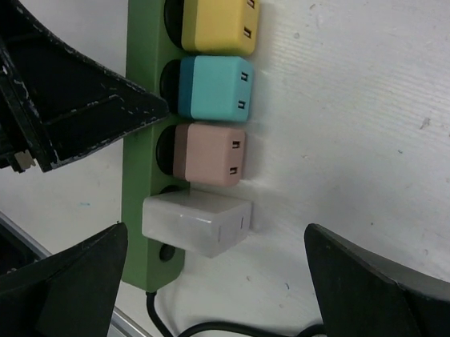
The side offset from the fingertips to the long green power strip works out to 4.2 cm to the left.
The yellow cube lies roughly 13.1 cm from the fingertips.
The long green power strip lies at roughly 20.1 cm from the camera.
